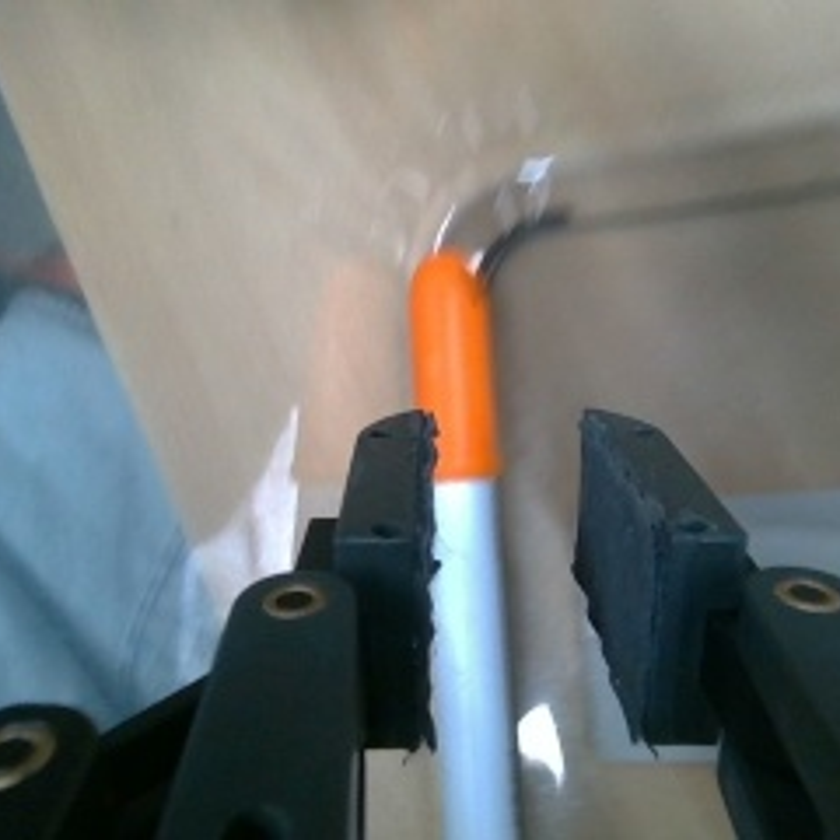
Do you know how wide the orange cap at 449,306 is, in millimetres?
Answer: 15
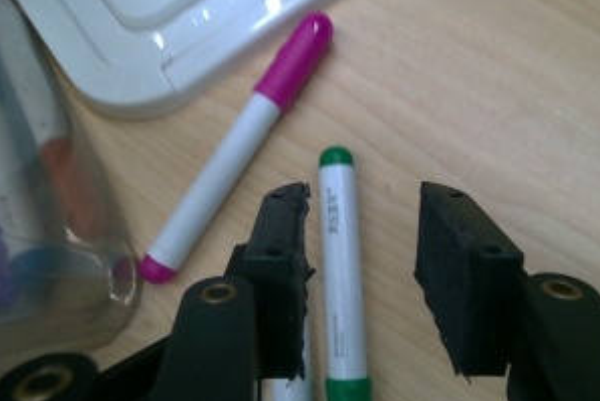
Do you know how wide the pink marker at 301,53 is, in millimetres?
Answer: 13
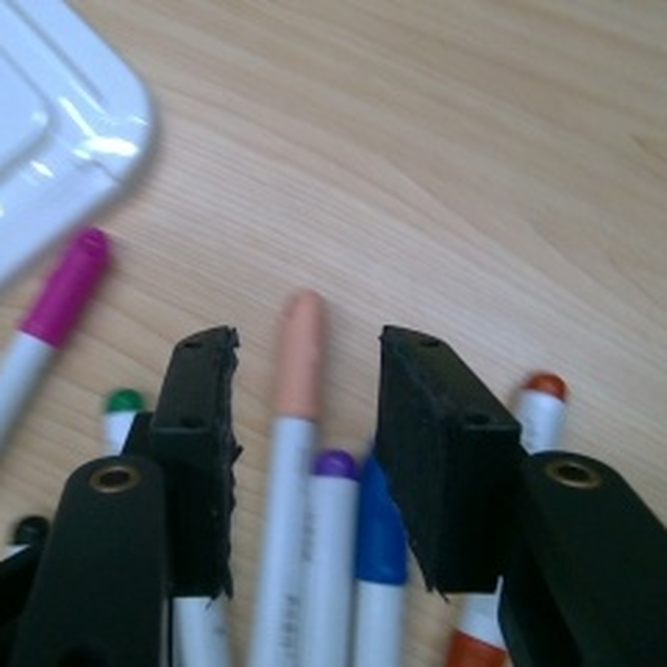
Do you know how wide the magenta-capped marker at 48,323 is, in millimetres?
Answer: 16
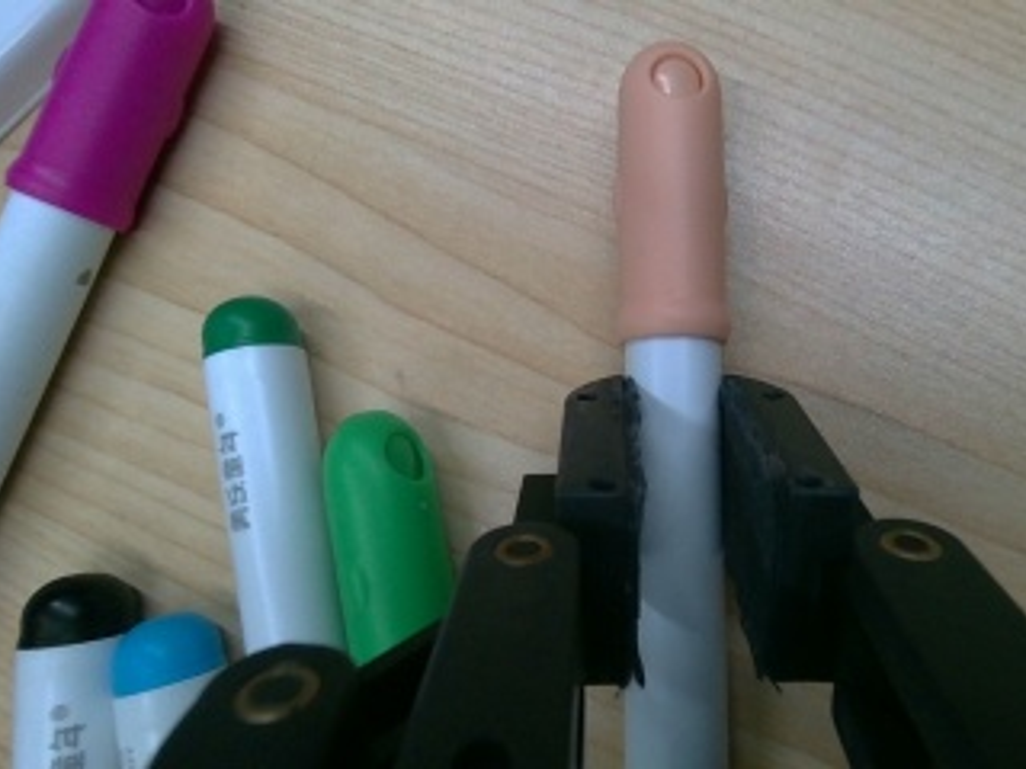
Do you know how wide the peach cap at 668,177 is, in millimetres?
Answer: 13
